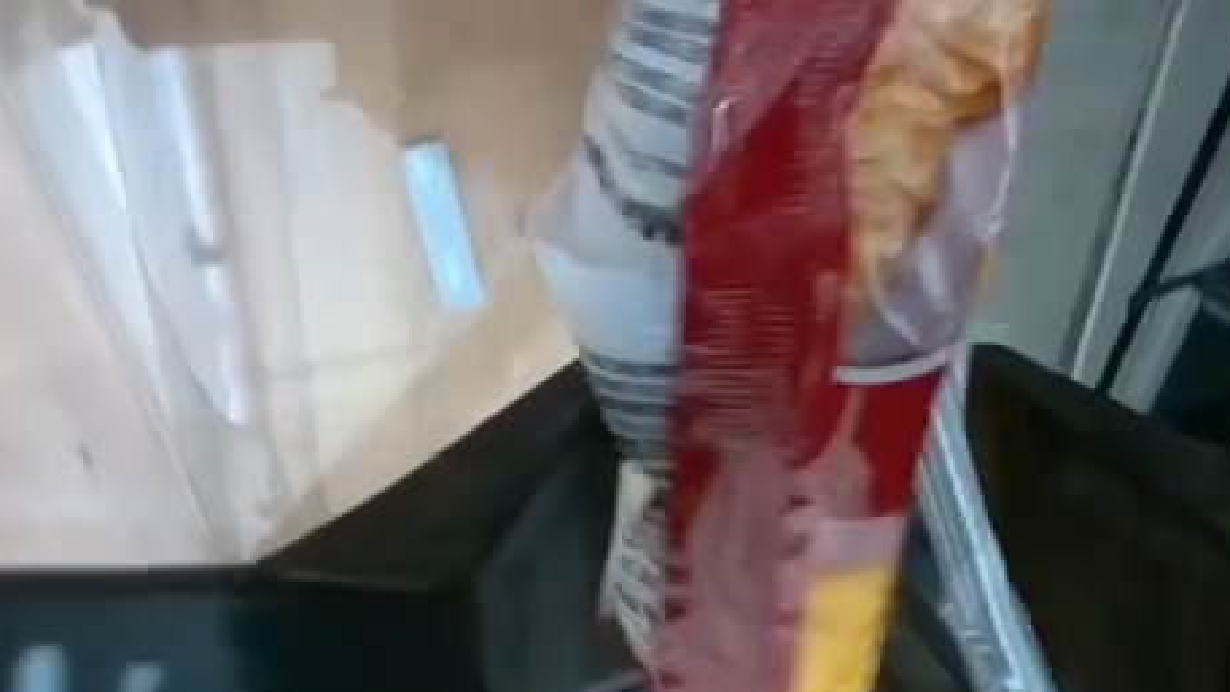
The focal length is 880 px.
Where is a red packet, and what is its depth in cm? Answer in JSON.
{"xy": [830, 203], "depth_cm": 7.9}
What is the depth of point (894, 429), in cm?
8.6
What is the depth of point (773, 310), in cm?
8.1
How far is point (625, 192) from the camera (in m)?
0.082
